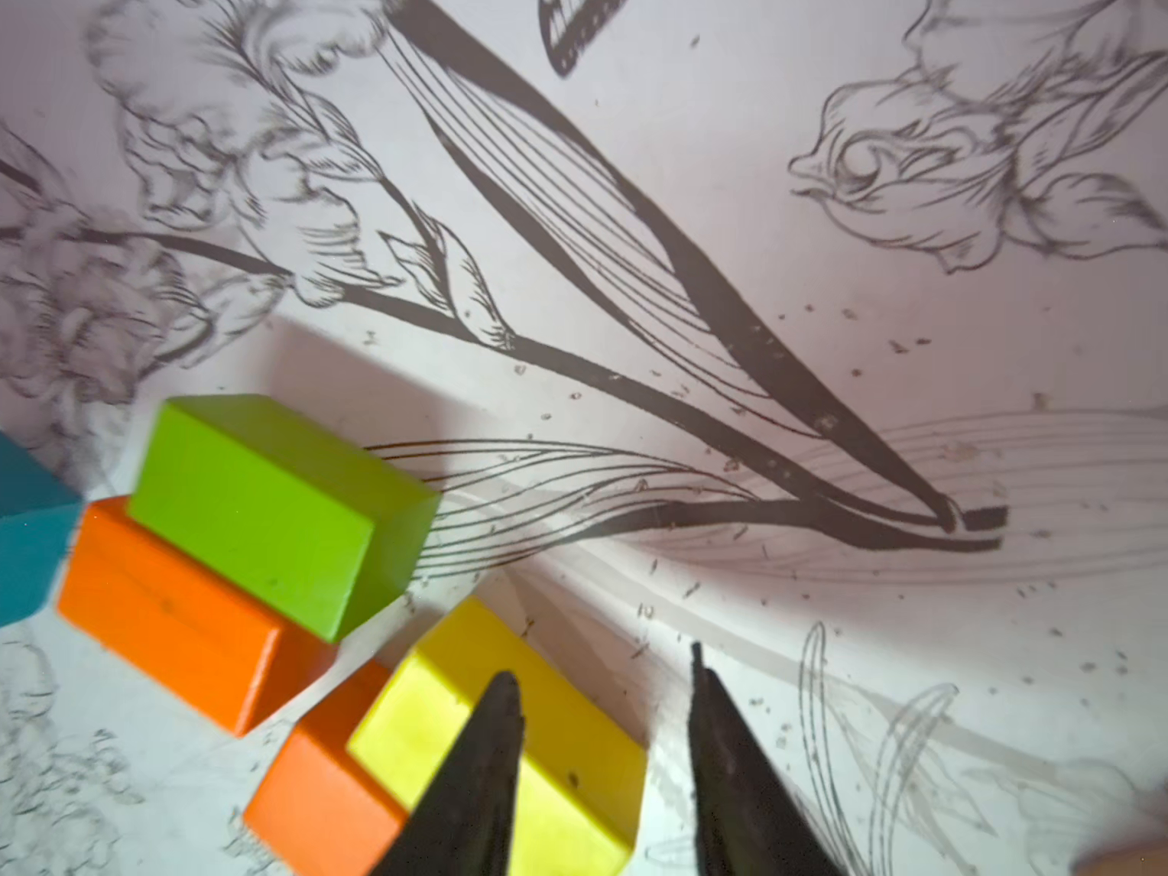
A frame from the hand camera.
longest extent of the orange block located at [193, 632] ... 63 mm.
